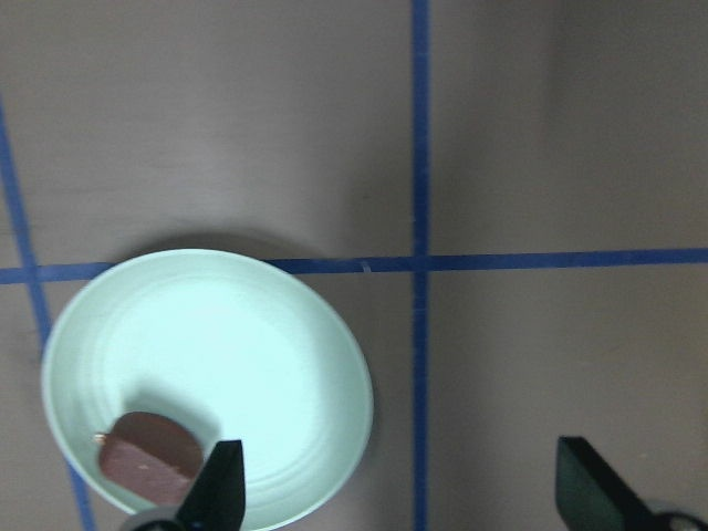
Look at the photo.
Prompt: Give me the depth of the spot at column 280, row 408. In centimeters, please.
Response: 34.7 centimeters

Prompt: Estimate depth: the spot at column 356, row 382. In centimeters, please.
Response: 33.9 centimeters

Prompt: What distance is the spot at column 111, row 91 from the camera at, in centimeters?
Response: 28.7 centimeters

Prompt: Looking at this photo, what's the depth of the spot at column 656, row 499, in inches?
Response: 14.9 inches

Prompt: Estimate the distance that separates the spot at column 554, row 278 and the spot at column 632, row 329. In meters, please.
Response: 0.066 meters

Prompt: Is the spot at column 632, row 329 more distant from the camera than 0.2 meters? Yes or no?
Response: Yes

